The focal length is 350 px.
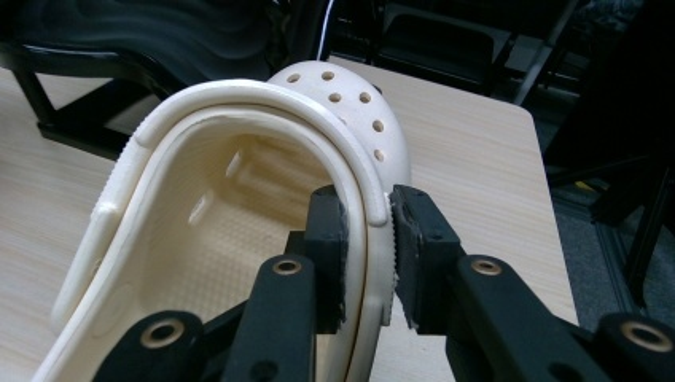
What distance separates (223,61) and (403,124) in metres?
0.257

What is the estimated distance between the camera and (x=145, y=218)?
10.8 centimetres

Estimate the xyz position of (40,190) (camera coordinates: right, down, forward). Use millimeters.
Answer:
(-262, 0, 304)

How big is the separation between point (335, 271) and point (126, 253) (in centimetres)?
6.7

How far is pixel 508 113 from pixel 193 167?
1.661ft

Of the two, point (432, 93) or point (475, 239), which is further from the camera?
point (432, 93)

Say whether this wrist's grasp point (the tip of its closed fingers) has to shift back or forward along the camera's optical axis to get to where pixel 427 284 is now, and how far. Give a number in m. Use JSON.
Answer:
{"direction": "back", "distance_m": 0.035}

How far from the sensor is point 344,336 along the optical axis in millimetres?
89

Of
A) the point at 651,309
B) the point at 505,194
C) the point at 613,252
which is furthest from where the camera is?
the point at 613,252

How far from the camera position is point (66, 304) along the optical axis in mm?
96

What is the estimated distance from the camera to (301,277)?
0.225 feet

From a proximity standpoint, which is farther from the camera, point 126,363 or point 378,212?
point 378,212

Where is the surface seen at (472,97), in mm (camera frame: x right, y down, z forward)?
(210, -144, 536)

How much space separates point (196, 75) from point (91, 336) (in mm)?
210

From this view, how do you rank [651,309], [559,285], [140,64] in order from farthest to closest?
[651,309] → [559,285] → [140,64]

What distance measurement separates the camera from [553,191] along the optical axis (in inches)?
54.68

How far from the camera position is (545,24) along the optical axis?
4.712ft

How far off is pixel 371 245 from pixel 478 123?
450mm

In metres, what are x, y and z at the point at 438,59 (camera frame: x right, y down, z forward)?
(0.343, -0.442, 1.164)

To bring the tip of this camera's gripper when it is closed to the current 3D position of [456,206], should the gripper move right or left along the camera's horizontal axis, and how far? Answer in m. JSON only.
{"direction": "right", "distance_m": 0.116}

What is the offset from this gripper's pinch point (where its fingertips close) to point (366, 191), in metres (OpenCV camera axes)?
(-0.001, -0.006, -0.017)

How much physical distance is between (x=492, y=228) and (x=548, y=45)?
151.6cm

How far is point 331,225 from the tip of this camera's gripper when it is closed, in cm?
3.1

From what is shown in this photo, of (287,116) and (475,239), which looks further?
(475,239)

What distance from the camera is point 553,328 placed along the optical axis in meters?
0.055

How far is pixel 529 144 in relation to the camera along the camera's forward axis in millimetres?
466

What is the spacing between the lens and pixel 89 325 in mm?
94
